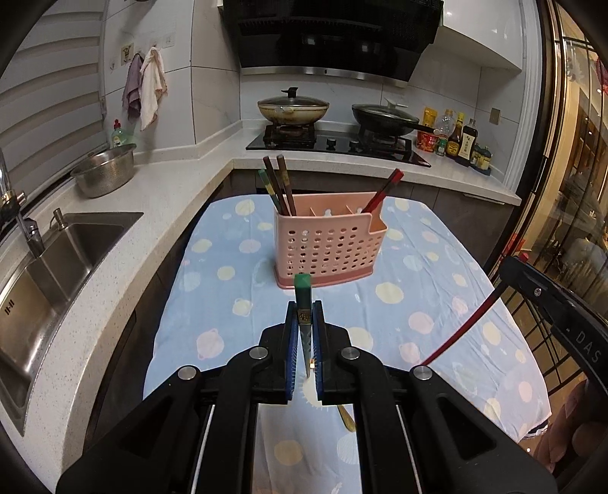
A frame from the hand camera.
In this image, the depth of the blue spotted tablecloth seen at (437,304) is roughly 38.1 cm.
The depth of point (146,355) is 32.3 cm.
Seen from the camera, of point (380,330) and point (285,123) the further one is point (285,123).
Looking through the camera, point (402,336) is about 33.2 cm away.
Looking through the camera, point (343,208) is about 39.5 cm away.
